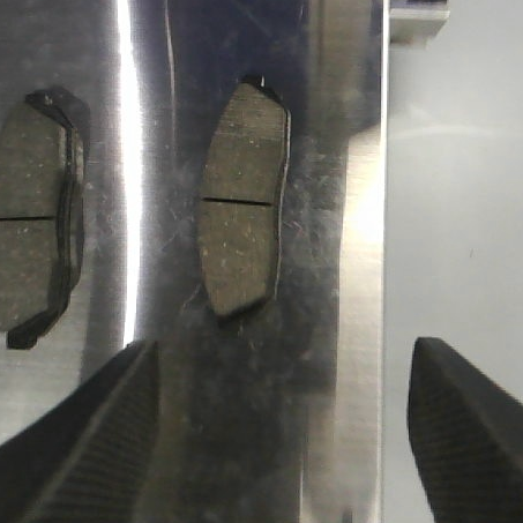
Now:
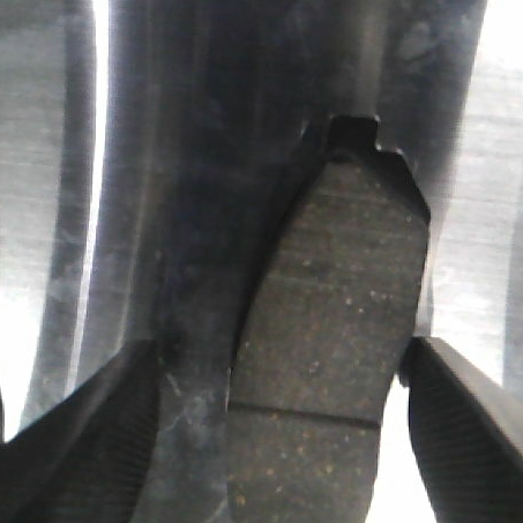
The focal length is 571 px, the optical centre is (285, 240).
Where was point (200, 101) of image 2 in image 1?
[178, 79]
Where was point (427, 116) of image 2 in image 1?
[282, 75]
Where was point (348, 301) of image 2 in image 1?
[251, 142]
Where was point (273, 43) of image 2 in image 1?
[210, 52]
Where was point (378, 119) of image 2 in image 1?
[260, 79]
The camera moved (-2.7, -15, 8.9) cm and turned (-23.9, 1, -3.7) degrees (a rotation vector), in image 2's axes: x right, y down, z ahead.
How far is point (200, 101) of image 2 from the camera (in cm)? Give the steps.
Same point in image 1: (178, 79)
Lens distortion: small
Without the rotation = (178, 79) rotated by (23.9, -1, 3.7) degrees = (161, -244)
Shift in y = -244 - 101 = -345 px
Pixels from centre = -244 - 240 = -484 px
Depth = (focal length * move down - pixels from centre * move ahead) / shift = (571 * (-15) - (-484) * 8.9) / (-345) = (-8565 - (-4307.6)) / (-345) = -4257.4 / (-345) = 12.3 cm
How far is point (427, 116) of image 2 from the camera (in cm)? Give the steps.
Same point in image 1: (282, 75)
Lens distortion: small
Without the rotation = (282, 75) rotated by (23.9, -1, 3.7) degrees = (292, -239)
Shift in y = -239 - 116 = -355 px
Pixels from centre = -239 - 240 = -479 px
Depth = (focal length * move down - pixels from centre * move ahead) / shift = (571 * (-15) - (-479) * 8.9) / (-355) = (-8565 - (-4263.1)) / (-355) = -4301.9 / (-355) = 12.1 cm
